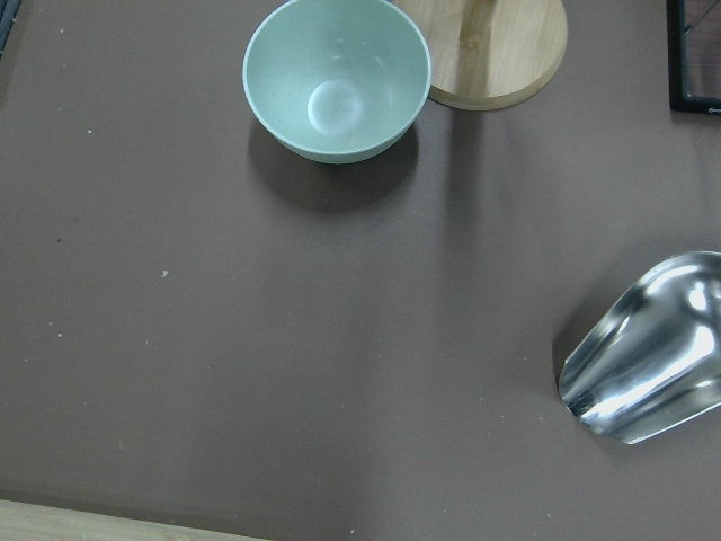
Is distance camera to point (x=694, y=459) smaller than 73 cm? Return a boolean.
True
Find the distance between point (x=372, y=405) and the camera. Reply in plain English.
It's about 37.1 cm away.
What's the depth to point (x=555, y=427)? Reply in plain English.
I'd estimate 36.6 cm.
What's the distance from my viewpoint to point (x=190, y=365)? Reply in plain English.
It's about 38.1 cm away.
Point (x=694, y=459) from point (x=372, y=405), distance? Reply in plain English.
Straight line: 22.6 cm.
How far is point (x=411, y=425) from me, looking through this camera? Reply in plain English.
Depth: 36.8 cm.
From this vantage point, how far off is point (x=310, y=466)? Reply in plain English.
That's 36.3 cm.
